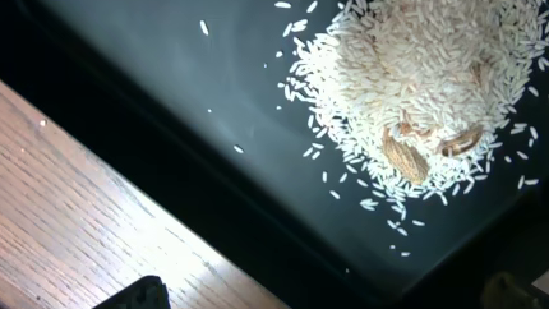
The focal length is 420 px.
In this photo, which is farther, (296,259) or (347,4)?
(296,259)

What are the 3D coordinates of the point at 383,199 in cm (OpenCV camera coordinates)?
(5.7, 2.3, 21.0)

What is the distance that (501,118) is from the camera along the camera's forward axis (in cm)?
18.7

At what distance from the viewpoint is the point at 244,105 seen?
0.20m

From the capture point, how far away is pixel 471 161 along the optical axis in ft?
0.64

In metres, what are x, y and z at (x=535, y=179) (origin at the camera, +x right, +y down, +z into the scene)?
(0.132, 0.013, 0.195)

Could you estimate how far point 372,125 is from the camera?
19.2 cm

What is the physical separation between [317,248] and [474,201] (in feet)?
0.28

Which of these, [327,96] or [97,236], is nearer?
[327,96]

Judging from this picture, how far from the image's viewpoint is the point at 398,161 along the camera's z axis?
7.83 inches

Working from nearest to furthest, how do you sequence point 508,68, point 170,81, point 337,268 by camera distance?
point 508,68 < point 170,81 < point 337,268

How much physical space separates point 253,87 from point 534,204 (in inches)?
5.98

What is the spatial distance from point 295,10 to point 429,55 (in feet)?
0.21

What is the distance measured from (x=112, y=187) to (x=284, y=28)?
0.405ft

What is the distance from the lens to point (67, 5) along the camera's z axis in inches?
7.87

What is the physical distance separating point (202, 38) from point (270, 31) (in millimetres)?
32

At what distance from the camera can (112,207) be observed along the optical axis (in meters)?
0.23

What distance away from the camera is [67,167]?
0.23 m

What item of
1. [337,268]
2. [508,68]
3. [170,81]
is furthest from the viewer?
[337,268]

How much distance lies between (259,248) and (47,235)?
0.411 feet

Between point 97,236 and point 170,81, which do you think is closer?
point 170,81

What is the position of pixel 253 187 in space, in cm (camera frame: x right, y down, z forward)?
(-1.0, 1.7, 21.7)

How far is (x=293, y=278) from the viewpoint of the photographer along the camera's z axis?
0.20 m
